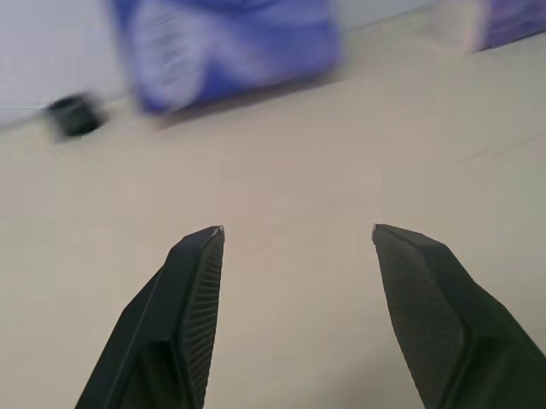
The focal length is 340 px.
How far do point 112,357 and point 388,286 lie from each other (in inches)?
2.76

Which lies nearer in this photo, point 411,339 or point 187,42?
point 411,339

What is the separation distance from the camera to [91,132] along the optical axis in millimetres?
407

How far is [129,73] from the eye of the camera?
0.340m

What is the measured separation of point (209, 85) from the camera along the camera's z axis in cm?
35.2

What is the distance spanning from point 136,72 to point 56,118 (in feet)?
0.422

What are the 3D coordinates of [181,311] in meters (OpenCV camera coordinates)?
(-0.017, 0.020, 0.063)

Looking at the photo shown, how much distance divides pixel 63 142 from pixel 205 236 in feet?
1.321

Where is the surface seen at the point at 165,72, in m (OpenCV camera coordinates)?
(-0.110, -0.138, 0.343)

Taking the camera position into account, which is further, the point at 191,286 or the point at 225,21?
the point at 225,21

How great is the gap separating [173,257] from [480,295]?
0.211 feet

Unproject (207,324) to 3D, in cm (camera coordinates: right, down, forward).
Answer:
(-1.5, 2.7, 7.6)

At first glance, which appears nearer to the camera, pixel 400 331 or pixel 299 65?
pixel 400 331

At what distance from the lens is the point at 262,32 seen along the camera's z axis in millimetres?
353

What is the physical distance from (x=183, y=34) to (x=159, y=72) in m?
0.046

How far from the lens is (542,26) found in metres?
0.394

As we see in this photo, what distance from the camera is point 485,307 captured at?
0.206ft

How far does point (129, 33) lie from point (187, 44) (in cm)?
5.7

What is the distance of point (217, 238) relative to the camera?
9.0 centimetres

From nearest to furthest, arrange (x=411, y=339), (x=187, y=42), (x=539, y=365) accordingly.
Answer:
(x=539, y=365), (x=411, y=339), (x=187, y=42)

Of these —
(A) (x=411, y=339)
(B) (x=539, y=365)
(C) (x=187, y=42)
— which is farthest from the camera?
(C) (x=187, y=42)

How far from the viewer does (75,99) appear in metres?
0.412

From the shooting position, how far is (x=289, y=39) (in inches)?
14.16
